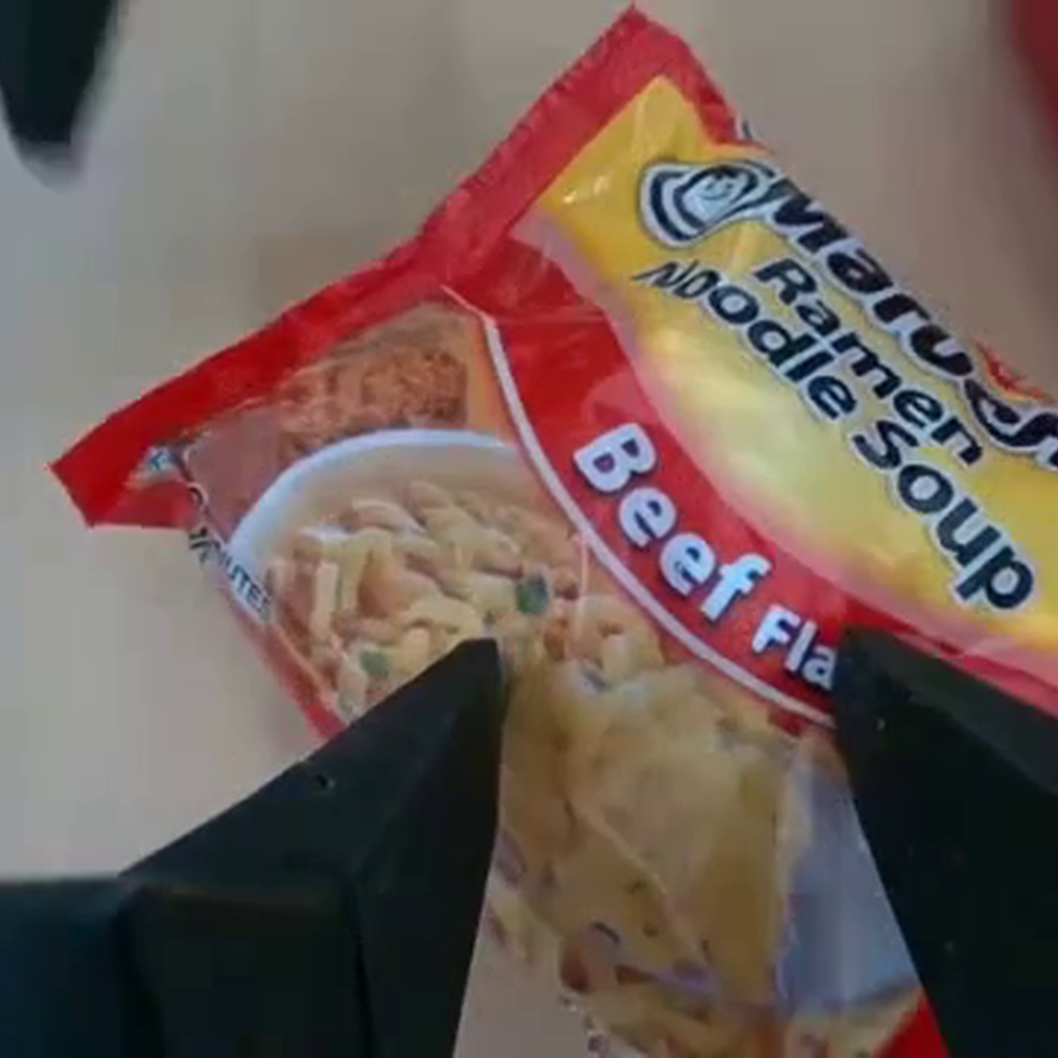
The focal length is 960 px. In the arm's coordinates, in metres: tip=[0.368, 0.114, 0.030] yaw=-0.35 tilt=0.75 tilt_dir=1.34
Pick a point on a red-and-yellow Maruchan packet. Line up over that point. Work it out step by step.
Red-and-yellow Maruchan packet: pixel (618, 439)
Where the gripper would land: (676, 694)
Gap right in the picture ≈ -0.006 m
Gap up in the picture ≈ 0.029 m
Picture right, in the arm's axes = (cos(yaw), sin(yaw)) = (cos(-0.35), sin(-0.35)) = (0.939, -0.343)
Picture up, in the arm's axes = (-sin(yaw), cos(yaw)) = (0.343, 0.939)
Move = gap right * picture right + gap up * picture up = -0.006 * (0.939, -0.343) + 0.029 * (0.343, 0.939) = (0.004, 0.029) m
Target = tip + move = (0.368, 0.114) + (0.004, 0.029) = (0.372, 0.143) m
Distance to move = sqrt(0.004^2 + 0.029^2) = 0.029 m
Already lined up (within 0.02 m)? 0.029 >= 0.02, so no
